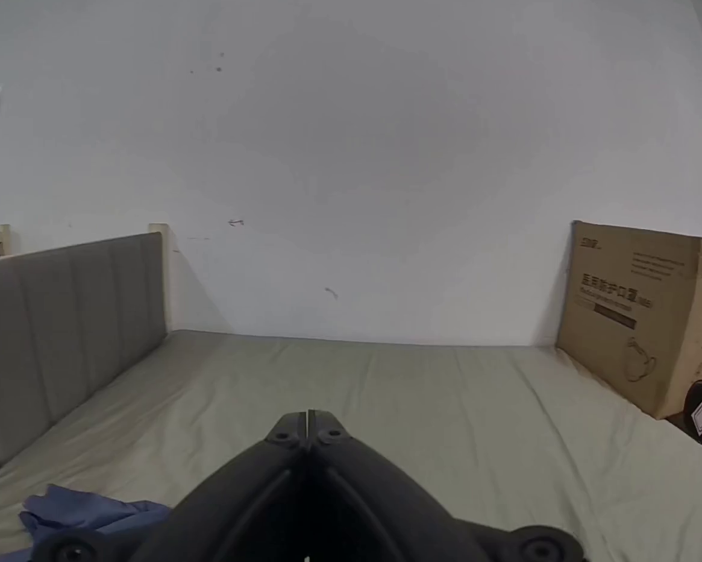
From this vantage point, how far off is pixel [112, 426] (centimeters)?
53.6cm
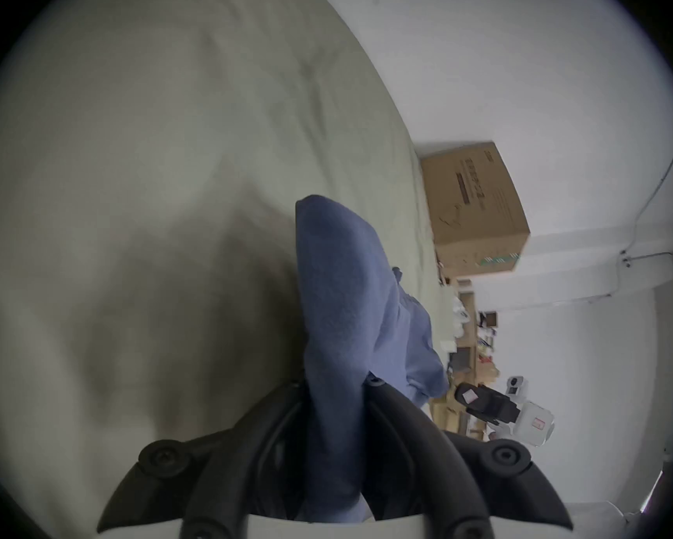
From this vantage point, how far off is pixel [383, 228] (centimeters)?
33.0cm
